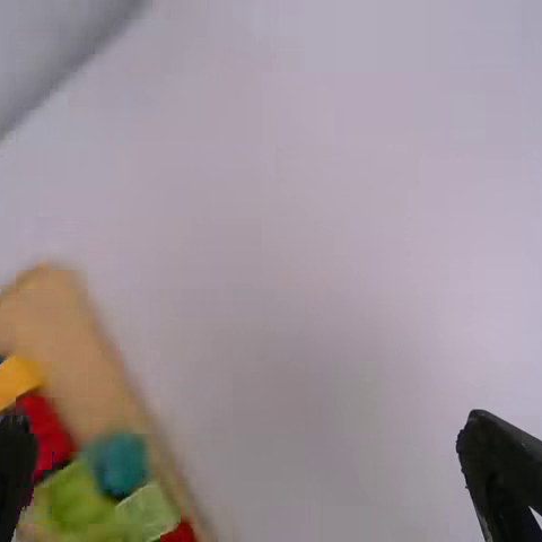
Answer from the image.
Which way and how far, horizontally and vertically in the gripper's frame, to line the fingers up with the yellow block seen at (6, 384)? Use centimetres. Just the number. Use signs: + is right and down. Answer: -18.4, 15.3
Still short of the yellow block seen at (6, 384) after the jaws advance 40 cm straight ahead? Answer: no
